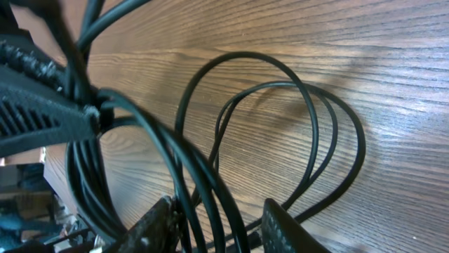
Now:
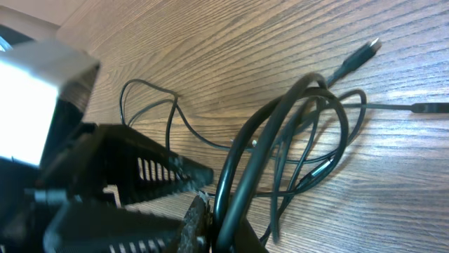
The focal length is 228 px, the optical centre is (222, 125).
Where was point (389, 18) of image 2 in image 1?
out of view
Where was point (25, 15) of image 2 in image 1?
out of view
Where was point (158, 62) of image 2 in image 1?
out of view
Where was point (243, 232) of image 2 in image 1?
on the gripper
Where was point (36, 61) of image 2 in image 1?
out of view
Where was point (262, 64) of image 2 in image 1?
out of view
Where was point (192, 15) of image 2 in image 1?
out of view
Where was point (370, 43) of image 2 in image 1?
out of view
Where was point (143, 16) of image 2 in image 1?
out of view
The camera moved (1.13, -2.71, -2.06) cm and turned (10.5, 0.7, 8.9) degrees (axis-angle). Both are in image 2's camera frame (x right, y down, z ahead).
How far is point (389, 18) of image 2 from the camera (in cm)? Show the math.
In image 1: out of view, so can't triangulate
Depth by eye ~ 18.7 cm
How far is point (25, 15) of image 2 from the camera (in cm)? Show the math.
In image 1: out of view, so can't triangulate
Depth by eye ~ 76.3 cm
